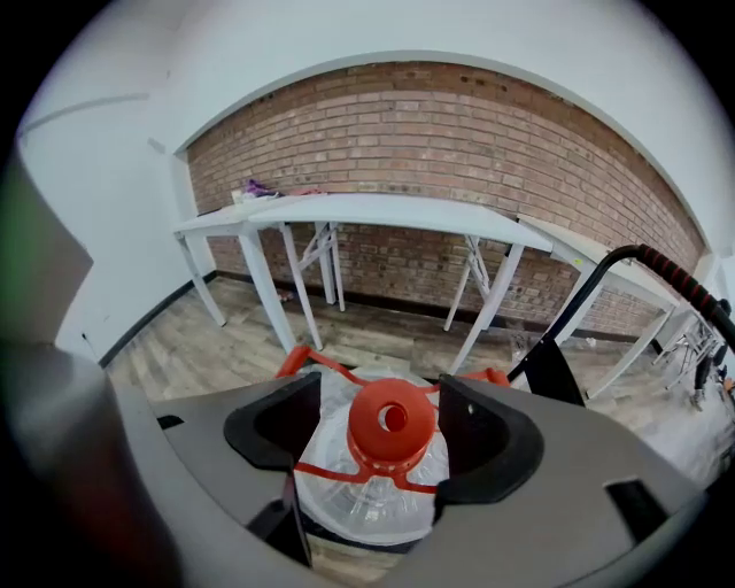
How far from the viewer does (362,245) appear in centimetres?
102.2

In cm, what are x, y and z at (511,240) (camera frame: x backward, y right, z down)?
(-30.7, 29.4, -11.4)

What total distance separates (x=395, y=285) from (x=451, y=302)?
0.388m

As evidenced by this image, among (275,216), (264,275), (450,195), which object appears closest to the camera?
(275,216)

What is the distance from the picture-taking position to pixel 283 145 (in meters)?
0.767

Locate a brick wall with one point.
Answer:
[459, 126]

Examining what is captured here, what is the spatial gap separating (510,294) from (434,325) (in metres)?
0.534

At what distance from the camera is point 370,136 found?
0.676 m

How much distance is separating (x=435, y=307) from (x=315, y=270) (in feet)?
2.935

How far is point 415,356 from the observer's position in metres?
0.920

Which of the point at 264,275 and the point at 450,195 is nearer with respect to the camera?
the point at 264,275

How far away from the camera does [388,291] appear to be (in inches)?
45.61

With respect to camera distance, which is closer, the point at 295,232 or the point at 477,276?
the point at 477,276

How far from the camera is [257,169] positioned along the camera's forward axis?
87.6cm

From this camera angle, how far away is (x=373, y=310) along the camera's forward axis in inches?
48.31

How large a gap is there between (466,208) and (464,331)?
793 millimetres

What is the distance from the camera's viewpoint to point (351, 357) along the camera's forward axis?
91.6cm

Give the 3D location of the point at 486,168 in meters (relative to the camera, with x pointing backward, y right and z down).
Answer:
(-0.627, 0.527, -0.594)
